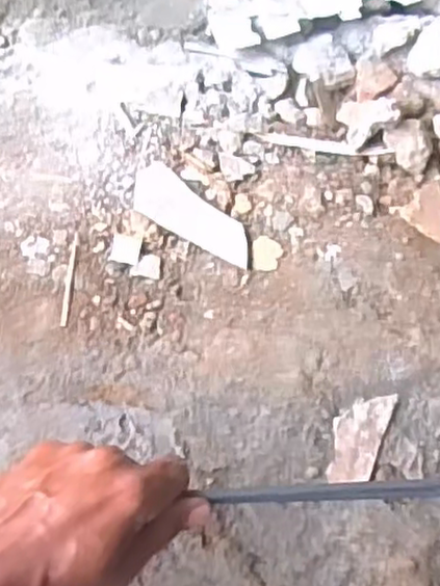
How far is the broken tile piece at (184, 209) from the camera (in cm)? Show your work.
Edge pixels: (135, 178), (249, 249)
True size ≈ 11.9 cm
Size in the image = √((249 − 135)² + (249 − 178)²) = 134 px
Focal length ≈ 720 px
Depth = focal length × true size / size in the image = 720 × 11.9 / 134 = 63.9 cm
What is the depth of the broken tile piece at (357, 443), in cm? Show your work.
Edge pixels: (397, 394), (329, 481)
True size ≈ 8.5 cm
Size in the image = √((397 − 329)² + (481 − 394)²) = 110 px
Depth = focal length × true size / size in the image = 720 × 8.5 / 110 = 55.6 cm
